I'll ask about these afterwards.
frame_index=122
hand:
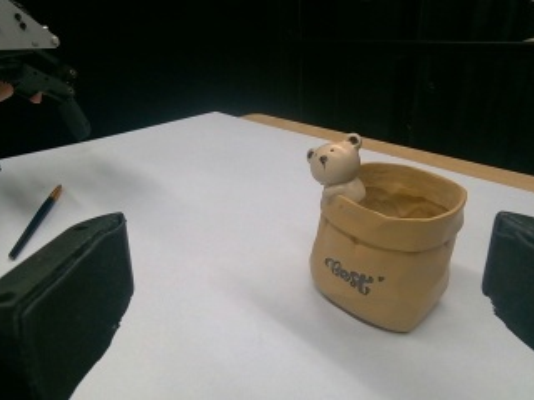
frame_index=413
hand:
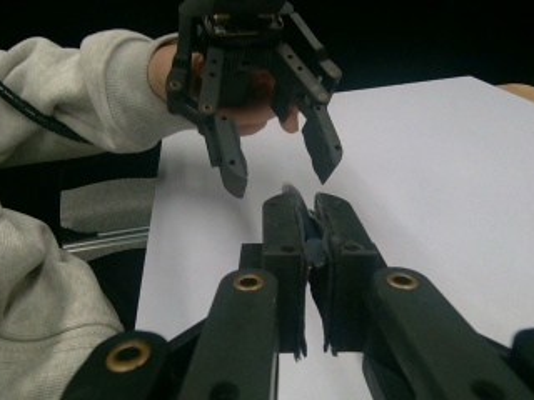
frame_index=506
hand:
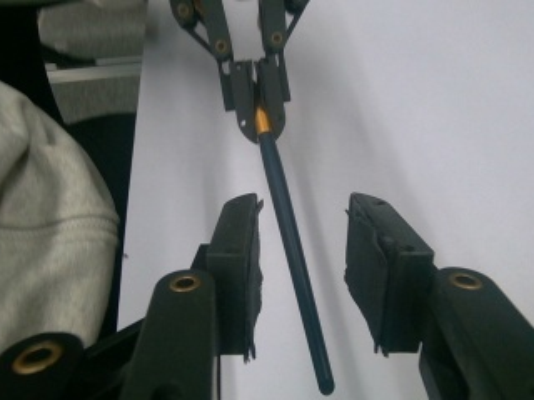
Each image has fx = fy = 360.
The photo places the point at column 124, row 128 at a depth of 39.3 centimeters.
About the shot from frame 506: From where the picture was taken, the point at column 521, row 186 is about 23.6 centimeters away.
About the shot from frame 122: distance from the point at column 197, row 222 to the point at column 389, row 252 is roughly 19.5 centimeters
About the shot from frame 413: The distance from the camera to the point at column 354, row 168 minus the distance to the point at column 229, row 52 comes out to 14.4 centimeters.
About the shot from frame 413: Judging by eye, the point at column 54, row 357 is 22.4 centimeters from the camera.
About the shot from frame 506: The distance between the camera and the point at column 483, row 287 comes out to 6.6 centimeters.
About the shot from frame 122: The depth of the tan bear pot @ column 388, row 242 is 18.0 centimeters.
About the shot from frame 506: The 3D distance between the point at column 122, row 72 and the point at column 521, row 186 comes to 127.7 centimeters.
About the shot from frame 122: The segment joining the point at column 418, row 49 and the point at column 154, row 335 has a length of 116.7 centimeters.
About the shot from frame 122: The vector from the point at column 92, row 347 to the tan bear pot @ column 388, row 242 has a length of 14.5 centimeters.
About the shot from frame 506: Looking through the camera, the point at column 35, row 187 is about 26.7 centimeters away.
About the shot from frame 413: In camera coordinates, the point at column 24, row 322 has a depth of 24.5 centimeters.
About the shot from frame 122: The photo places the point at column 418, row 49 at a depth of 109.9 centimeters.
